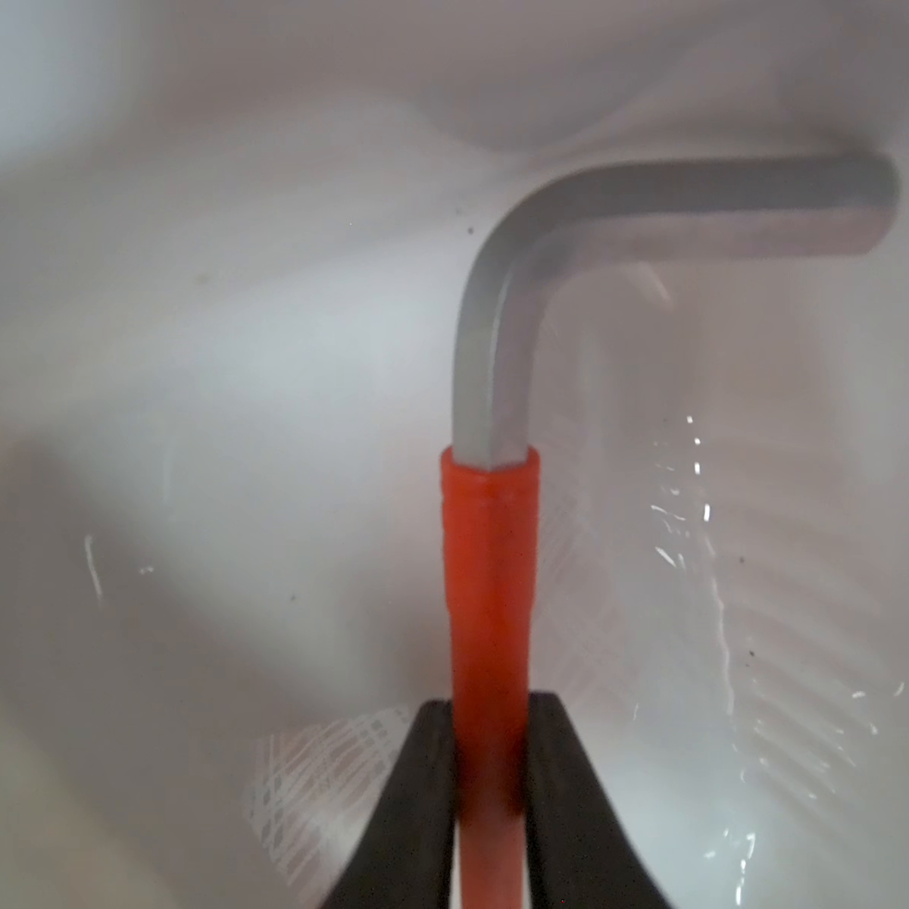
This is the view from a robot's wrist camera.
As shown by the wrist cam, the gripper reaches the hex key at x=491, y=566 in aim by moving up.
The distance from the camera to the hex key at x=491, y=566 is 0.072 meters.
